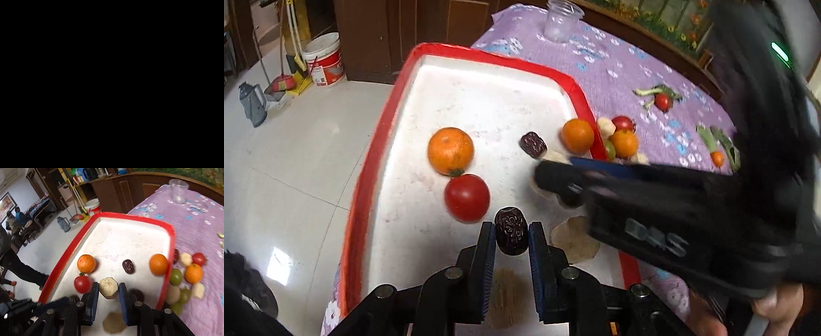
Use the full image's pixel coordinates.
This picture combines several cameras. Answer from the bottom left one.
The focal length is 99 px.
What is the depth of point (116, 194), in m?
1.13
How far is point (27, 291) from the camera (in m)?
1.32
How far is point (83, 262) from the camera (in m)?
0.17
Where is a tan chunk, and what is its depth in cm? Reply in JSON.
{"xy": [108, 289], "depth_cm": 11.6}
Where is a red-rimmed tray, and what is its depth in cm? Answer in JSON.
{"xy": [172, 238], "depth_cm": 16.6}
